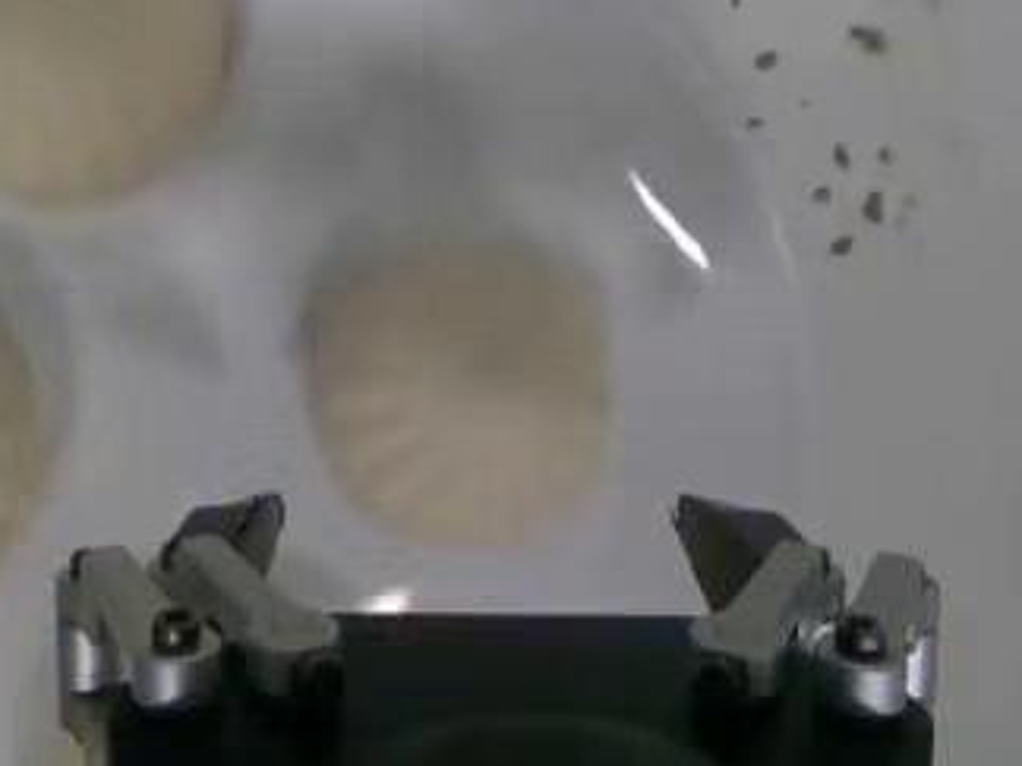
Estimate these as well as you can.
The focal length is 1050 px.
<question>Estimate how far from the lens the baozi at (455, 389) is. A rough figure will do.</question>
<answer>29 centimeters or so.</answer>
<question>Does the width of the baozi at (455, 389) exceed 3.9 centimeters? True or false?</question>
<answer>true</answer>
